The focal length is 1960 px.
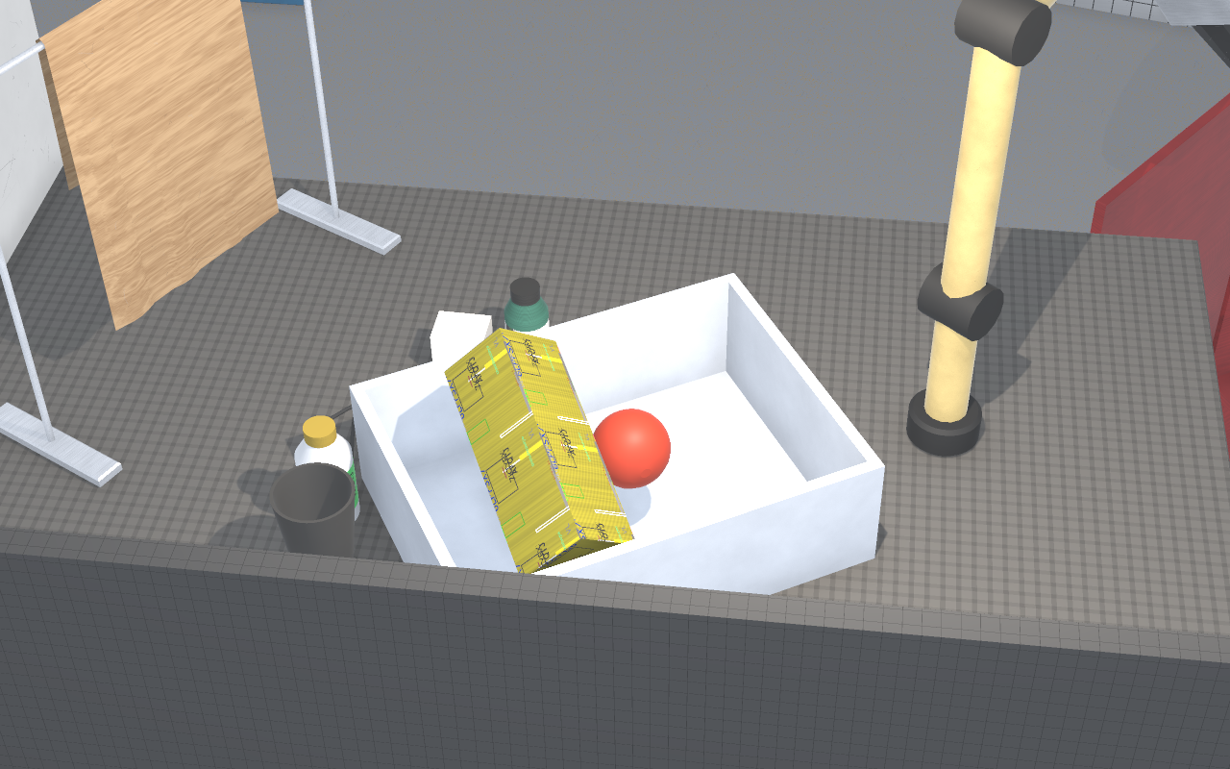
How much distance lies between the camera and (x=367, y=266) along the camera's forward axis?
7.050ft

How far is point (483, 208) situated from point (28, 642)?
1107 millimetres

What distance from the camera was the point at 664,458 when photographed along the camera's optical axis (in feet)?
5.805

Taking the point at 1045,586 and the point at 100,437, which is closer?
the point at 1045,586

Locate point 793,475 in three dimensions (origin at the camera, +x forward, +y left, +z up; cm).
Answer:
(189.7, -17.2, -8.8)

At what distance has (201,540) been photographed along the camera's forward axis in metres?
1.846

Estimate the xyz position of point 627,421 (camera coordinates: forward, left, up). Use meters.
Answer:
(1.760, -0.011, -0.033)

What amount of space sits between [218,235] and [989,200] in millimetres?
791

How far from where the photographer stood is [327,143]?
212.6 centimetres

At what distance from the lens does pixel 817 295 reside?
210.3 cm

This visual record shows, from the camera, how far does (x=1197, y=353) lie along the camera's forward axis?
6.647 feet

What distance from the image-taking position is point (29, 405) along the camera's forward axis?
1.989 m

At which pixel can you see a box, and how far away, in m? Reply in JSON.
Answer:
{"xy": [536, 451], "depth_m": 1.686}

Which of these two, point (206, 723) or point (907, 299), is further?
point (907, 299)

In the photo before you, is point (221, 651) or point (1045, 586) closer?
point (221, 651)

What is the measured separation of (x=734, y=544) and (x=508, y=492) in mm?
203

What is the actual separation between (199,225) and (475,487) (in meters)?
0.398

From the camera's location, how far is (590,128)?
3875 millimetres
